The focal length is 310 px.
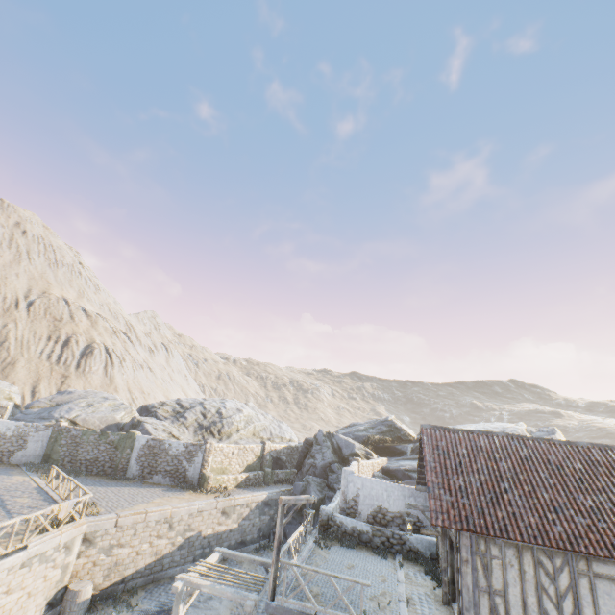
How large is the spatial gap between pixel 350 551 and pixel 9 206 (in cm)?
10363

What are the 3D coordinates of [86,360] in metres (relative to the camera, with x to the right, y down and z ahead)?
(-36.64, 8.86, 51.09)

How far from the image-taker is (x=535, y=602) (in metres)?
9.01

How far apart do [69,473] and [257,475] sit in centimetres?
1371

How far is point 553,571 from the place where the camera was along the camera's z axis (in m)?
9.15

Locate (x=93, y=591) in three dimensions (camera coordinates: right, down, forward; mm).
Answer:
(-9973, 13246, 14344)

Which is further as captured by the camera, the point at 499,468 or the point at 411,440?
the point at 411,440

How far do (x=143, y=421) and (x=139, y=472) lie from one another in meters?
5.45

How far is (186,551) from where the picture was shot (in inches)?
704

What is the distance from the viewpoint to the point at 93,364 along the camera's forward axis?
51.4 m

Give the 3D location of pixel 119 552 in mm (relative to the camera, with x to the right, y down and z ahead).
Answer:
(-9365, 12191, 15328)

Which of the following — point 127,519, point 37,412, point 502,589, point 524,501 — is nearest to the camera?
point 502,589

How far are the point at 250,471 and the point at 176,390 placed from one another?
56379mm

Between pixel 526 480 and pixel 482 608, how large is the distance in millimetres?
4241

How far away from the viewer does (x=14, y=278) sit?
59656mm

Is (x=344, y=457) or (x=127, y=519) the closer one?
(x=127, y=519)

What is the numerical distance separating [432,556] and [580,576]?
6.85m

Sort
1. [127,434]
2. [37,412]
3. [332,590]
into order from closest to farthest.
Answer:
[332,590] < [127,434] < [37,412]

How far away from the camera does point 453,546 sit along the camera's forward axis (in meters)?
11.5

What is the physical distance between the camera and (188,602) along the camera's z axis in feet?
37.9

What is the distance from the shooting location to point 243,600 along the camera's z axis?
34.6ft

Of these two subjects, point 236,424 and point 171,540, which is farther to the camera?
point 236,424

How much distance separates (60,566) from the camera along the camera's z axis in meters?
13.2
